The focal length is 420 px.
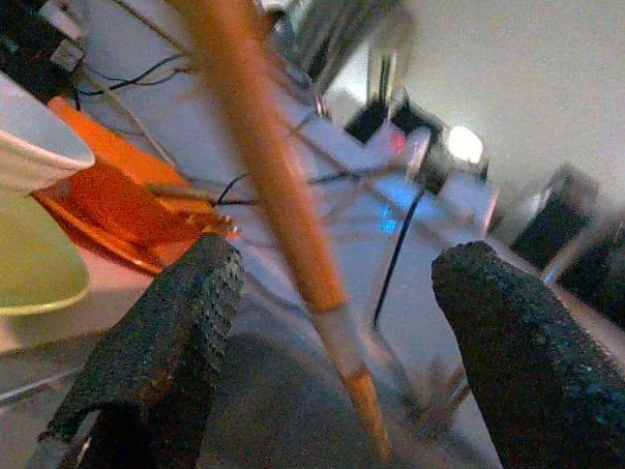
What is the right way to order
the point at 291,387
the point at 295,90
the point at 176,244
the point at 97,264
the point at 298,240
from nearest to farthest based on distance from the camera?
the point at 298,240 → the point at 97,264 → the point at 176,244 → the point at 291,387 → the point at 295,90

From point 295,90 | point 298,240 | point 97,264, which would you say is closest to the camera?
point 298,240

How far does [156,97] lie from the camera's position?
1.943 ft

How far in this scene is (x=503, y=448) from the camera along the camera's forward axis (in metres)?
0.071

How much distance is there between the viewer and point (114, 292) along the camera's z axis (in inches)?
10.80

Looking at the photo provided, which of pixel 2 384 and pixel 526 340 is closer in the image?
pixel 526 340

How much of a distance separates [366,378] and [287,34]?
0.664 meters

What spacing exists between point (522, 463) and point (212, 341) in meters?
0.055

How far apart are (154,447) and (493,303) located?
0.062 meters

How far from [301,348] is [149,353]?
1.357ft

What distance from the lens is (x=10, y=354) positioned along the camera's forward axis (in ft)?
0.526

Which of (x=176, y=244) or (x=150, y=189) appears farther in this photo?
(x=176, y=244)

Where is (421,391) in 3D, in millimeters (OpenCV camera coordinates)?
(134, 193, 512)

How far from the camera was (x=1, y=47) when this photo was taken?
50.8cm

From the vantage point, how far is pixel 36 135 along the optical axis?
0.244 meters

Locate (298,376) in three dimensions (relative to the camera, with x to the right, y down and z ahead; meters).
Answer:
(-0.015, 0.149, 0.439)

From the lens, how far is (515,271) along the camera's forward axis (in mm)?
82

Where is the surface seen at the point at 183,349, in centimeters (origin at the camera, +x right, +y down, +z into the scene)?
(-2.0, 1.8, 6.5)

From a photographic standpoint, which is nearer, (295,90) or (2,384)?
(2,384)

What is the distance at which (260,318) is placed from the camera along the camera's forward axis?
0.453 metres

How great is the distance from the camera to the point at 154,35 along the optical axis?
0.604 m

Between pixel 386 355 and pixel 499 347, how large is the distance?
1.556 feet

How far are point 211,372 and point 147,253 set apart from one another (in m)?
0.319
